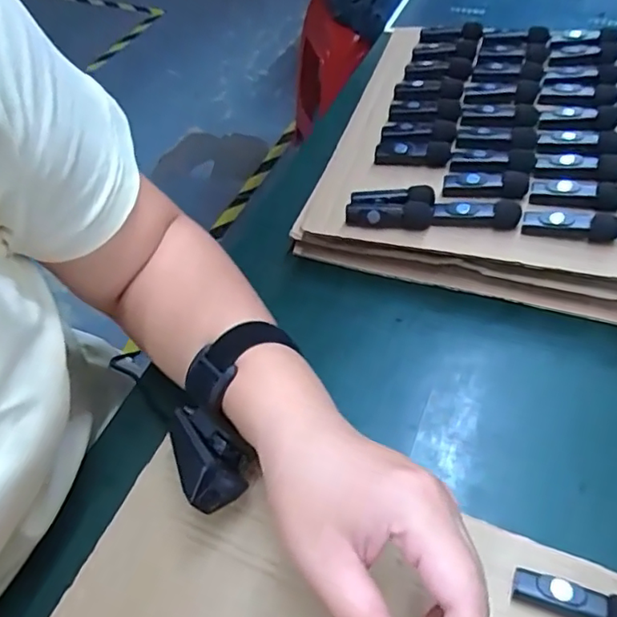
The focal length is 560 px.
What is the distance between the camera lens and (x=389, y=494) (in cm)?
21.9

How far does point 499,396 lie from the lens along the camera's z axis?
38.5 cm

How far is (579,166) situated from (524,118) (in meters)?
0.075

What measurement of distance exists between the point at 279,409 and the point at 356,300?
205 mm

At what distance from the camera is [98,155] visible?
30.3 centimetres

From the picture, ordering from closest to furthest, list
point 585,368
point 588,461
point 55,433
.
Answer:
point 55,433
point 588,461
point 585,368

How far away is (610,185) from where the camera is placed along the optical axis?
0.415 m

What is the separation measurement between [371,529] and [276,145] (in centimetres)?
168.1

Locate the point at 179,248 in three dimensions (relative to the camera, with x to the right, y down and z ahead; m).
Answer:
(-0.085, -0.040, 0.369)

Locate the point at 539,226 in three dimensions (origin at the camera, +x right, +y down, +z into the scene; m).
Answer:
(0.169, -0.060, 0.406)

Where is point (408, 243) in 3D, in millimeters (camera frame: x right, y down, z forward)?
(77, -50, 430)

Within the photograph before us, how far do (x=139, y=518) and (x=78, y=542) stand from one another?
0.040 m

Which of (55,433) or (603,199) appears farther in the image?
(603,199)

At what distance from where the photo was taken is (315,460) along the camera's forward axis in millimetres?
239

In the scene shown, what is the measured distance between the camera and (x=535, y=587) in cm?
29.2

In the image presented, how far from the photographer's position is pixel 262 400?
0.279 meters

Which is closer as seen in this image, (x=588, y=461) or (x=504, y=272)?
(x=588, y=461)

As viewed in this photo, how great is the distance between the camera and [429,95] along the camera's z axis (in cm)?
52.5

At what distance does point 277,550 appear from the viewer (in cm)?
33.1

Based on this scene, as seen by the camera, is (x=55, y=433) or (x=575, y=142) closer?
(x=55, y=433)

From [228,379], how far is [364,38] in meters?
1.152

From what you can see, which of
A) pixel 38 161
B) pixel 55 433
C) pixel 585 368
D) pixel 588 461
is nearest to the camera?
pixel 38 161

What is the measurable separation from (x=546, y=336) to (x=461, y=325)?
6.2cm
